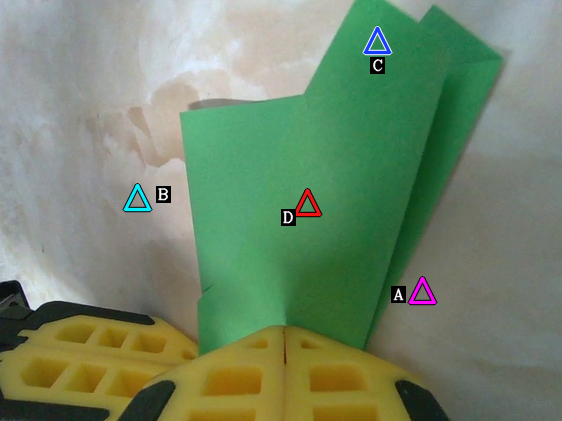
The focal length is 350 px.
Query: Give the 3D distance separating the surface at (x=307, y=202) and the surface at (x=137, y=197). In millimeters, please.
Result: approximately 80 millimetres
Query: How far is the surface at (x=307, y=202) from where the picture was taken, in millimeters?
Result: approximately 78 millimetres
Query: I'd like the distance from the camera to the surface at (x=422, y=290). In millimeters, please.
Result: approximately 69 millimetres
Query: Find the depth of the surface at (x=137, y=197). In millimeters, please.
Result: approximately 131 millimetres
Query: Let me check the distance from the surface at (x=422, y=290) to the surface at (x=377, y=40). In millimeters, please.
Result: approximately 49 millimetres
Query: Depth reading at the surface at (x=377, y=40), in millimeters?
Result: approximately 63 millimetres
